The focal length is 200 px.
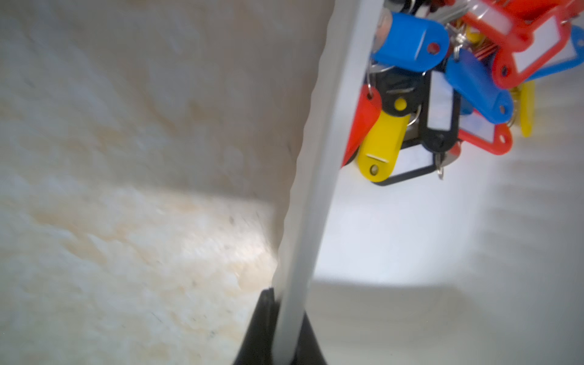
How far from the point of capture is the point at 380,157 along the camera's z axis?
11.0 cm

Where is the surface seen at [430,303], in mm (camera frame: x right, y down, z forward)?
(100, 78, 140)

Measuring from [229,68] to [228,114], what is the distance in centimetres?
2.4

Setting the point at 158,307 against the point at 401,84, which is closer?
the point at 401,84

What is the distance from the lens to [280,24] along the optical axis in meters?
0.12

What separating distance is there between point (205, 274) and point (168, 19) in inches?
5.93

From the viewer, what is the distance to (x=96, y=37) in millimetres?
110

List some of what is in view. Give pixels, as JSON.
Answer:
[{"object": "storage box", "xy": [319, 177]}]

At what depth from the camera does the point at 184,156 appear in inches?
5.04

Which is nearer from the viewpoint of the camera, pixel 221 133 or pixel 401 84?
pixel 401 84

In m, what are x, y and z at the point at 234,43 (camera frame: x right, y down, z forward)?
(-0.029, -0.075, 0.117)

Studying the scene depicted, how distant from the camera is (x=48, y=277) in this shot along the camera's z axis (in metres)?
0.14

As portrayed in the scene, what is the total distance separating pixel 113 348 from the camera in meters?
0.15

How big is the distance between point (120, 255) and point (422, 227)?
0.663ft

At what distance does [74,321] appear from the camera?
145 millimetres

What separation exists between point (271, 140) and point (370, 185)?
0.217ft

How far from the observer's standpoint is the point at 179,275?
0.15 metres

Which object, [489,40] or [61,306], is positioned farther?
[61,306]
